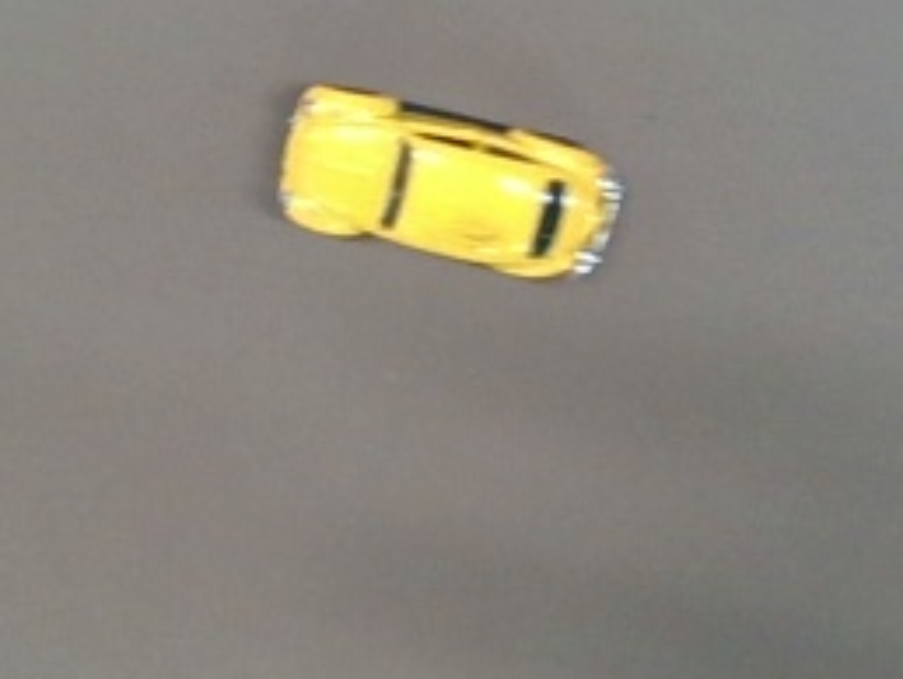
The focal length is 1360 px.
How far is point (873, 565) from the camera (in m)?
0.486
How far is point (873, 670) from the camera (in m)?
0.497
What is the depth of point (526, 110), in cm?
45.1
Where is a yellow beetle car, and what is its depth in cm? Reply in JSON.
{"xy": [449, 183], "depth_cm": 42.3}
